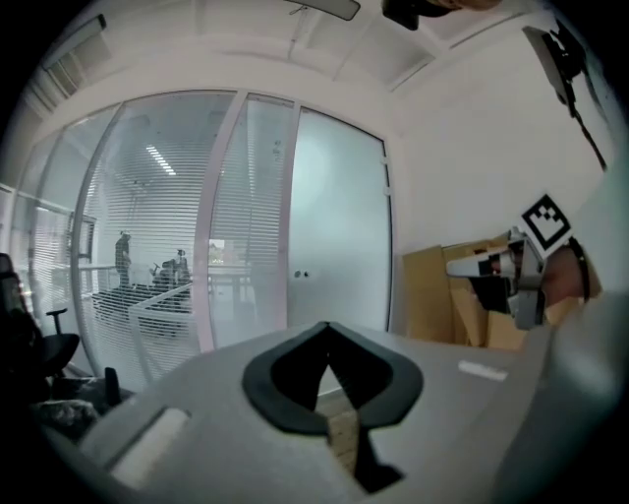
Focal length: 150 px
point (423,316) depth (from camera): 763 millimeters.
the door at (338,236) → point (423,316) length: 746 millimeters.
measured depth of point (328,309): 908 millimeters.
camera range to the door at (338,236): 957 millimeters.
